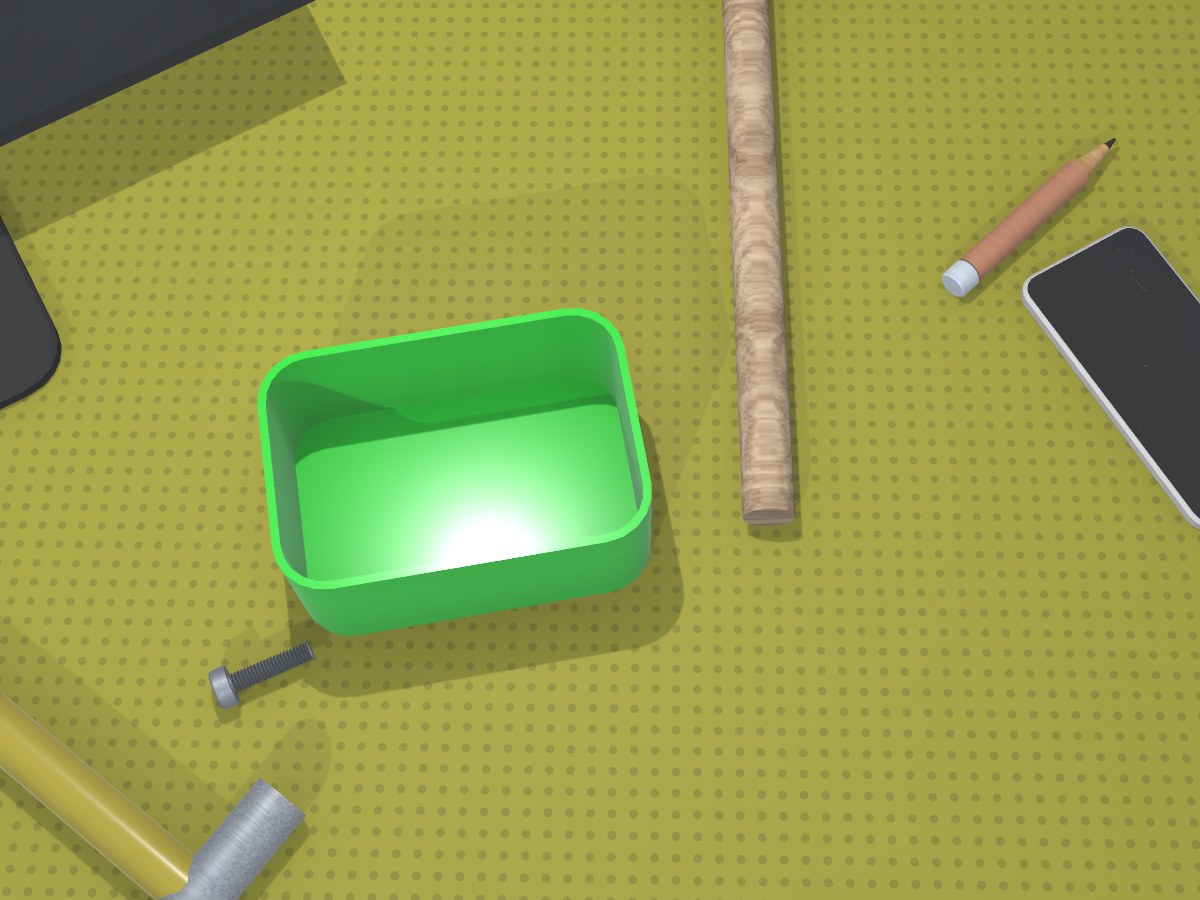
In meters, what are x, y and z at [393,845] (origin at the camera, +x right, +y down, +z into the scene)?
(-0.092, 0.177, 0.740)

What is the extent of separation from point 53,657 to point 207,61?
0.337 meters

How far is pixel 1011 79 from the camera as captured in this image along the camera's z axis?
0.888 m

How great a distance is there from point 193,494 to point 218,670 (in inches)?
3.83

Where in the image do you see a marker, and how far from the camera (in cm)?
(1022, 222), 83.7 cm

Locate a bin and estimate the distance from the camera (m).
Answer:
(456, 471), 0.805 m

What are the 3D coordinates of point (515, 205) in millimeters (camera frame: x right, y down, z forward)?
(-44, -128, 864)

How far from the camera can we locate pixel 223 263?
2.804ft

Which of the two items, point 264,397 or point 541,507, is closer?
point 264,397

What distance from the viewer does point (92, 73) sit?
778mm

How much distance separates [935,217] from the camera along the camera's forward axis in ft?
2.810

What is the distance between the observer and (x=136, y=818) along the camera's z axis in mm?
725

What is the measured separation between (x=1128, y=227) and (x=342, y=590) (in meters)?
0.438

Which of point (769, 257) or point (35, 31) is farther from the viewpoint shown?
point (769, 257)

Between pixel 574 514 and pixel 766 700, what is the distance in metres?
0.127

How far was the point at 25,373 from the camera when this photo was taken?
0.822m

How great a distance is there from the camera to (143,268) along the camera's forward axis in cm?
85.5

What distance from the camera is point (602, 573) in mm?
755

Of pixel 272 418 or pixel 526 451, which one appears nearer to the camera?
pixel 272 418
